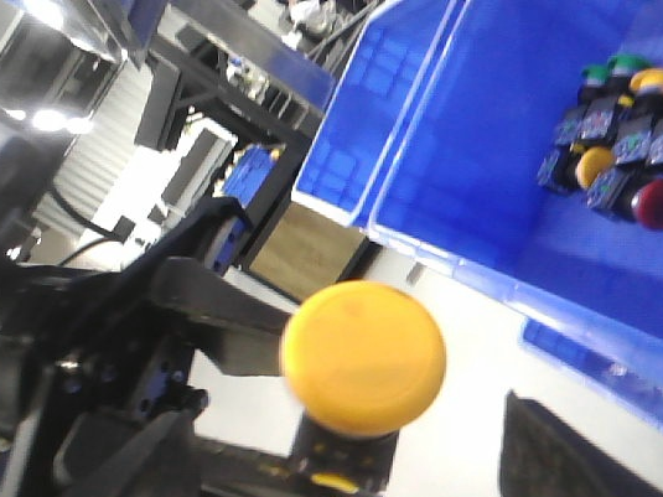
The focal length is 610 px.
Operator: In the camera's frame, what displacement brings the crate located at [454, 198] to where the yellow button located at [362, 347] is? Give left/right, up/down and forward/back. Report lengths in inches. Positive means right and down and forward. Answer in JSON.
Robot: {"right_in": -4.1, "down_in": 3.9, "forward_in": -18.1}
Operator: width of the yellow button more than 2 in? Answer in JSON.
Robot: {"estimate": false}
